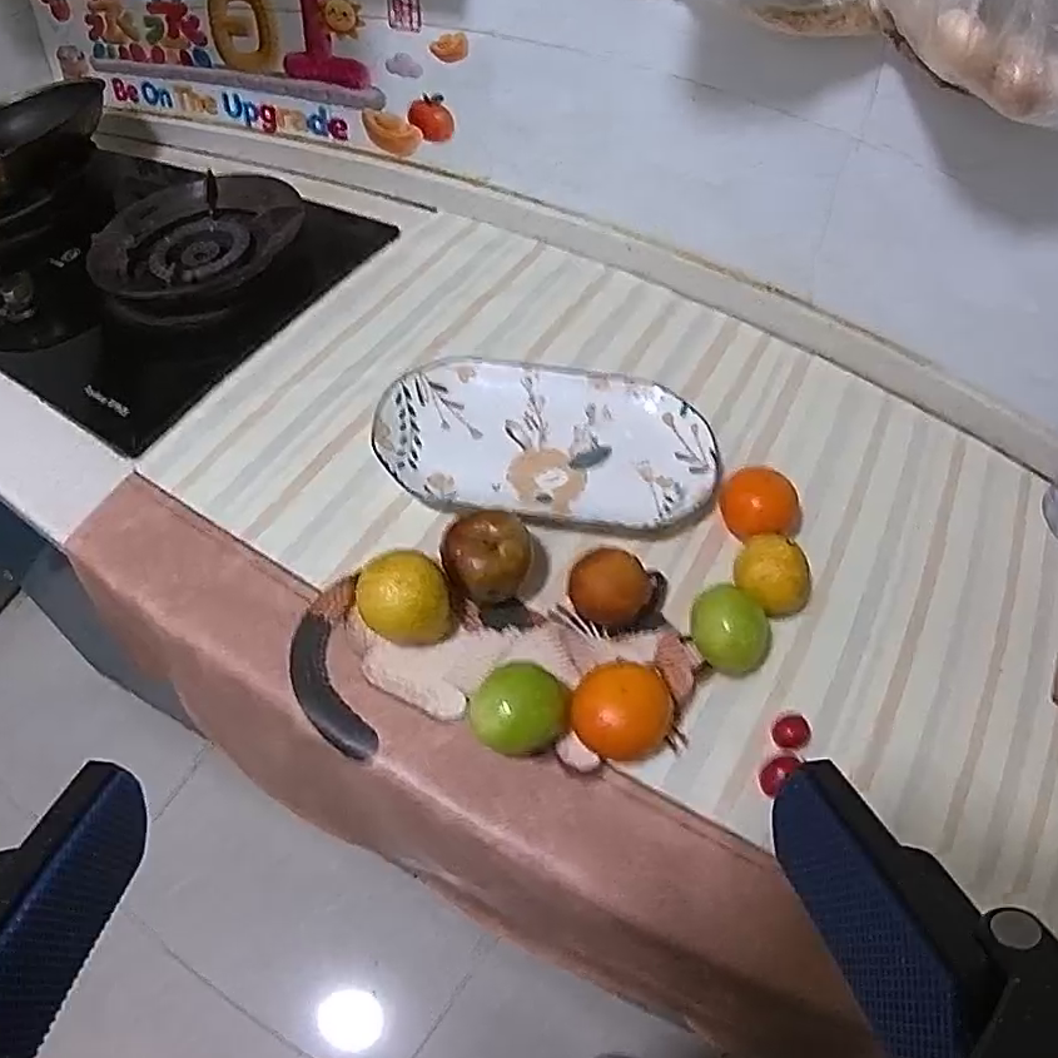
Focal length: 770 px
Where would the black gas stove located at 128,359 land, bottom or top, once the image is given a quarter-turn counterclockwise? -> bottom
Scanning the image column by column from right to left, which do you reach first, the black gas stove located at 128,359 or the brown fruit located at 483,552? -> the brown fruit
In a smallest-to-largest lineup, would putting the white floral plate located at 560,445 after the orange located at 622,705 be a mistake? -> no
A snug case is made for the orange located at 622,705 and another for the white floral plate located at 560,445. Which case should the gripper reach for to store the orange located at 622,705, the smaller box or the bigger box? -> the smaller box
